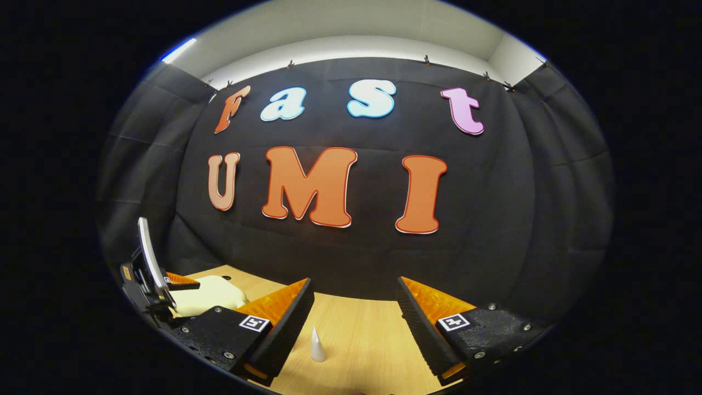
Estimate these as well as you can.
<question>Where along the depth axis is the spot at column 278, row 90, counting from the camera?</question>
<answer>59.9 centimeters</answer>
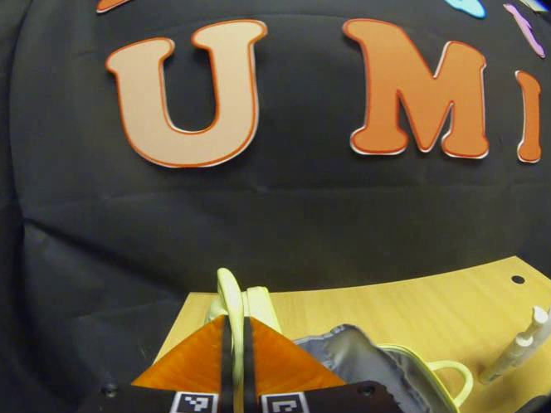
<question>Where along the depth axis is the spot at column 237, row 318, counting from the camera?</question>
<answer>13.2 centimeters</answer>
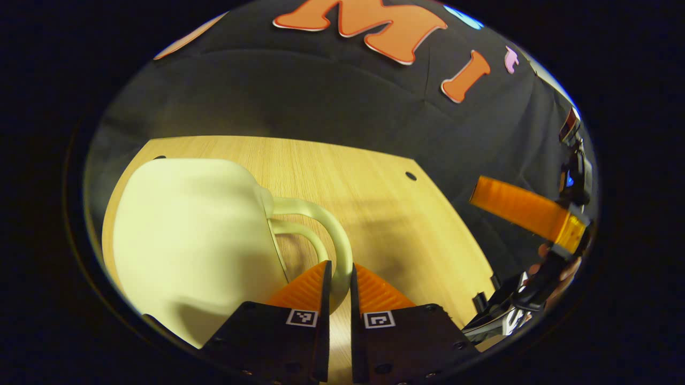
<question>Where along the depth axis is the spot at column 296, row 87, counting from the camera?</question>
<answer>31.0 centimeters</answer>
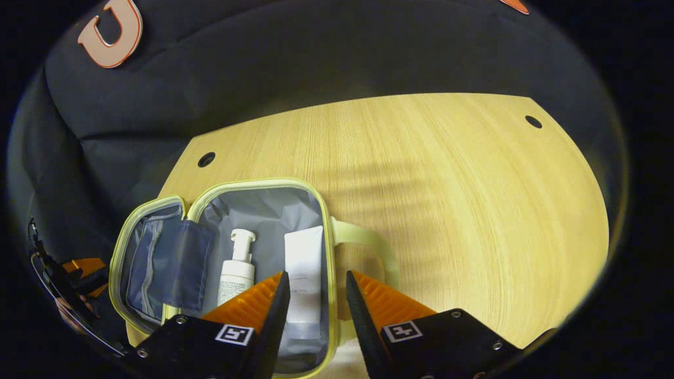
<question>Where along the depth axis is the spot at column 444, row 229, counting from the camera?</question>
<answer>24.7 centimeters</answer>
